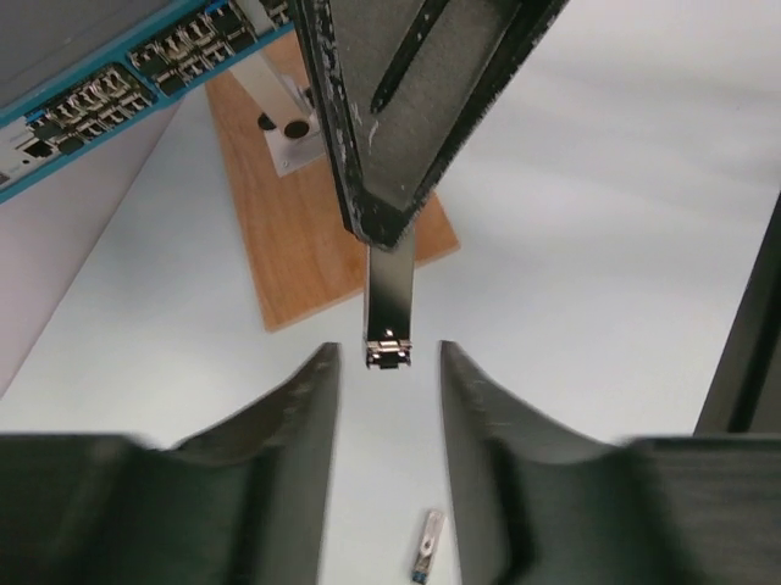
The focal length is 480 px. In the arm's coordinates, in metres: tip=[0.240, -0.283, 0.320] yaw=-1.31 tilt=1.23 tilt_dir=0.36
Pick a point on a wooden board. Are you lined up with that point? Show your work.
Wooden board: at (308, 265)
Going straight down, the gripper lands at: (388, 352)
Gap right in the image ≈ -0.173 m
Gap up in the image ≈ 0.168 m
Image right, in the arm's axes = (cos(yaw), sin(yaw)) = (cos(-1.31), sin(-1.31)) = (0.258, -0.966)
Image up, in the arm's axes = (-sin(yaw), cos(yaw)) = (0.966, 0.258)
Move = gap right × image right + gap up × image up = -0.173 × (0.258, -0.966) + 0.168 × (0.966, 0.258) = (0.118, 0.210) m
Target = tip + move = (0.240, -0.283) + (0.118, 0.210) = (0.358, -0.073) m
Length of the move = √(0.118² + 0.210²) = 0.241 m
Lined up (within 0.02 m)? 0.241 ≥ 0.02, so no
